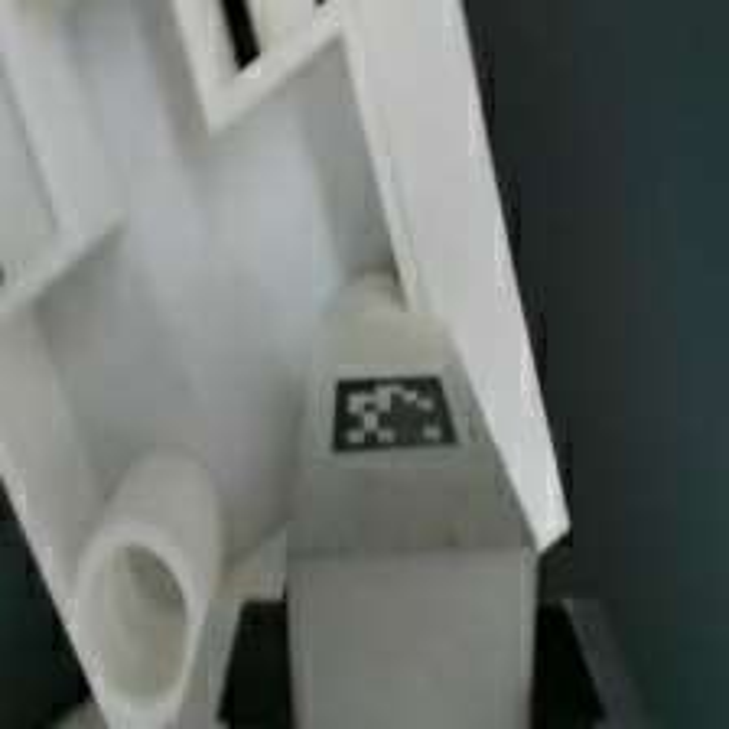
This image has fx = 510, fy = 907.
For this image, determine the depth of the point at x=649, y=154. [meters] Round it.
Roughly 0.15 m.
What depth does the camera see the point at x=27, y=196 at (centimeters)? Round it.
It's roughly 12 cm from the lens.
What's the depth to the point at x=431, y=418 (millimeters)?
Looks like 81 mm.
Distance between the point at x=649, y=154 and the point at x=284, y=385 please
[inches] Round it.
I get 4 in.
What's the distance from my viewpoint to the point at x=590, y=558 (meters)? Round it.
Depth: 0.17 m.
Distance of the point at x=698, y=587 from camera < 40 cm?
yes
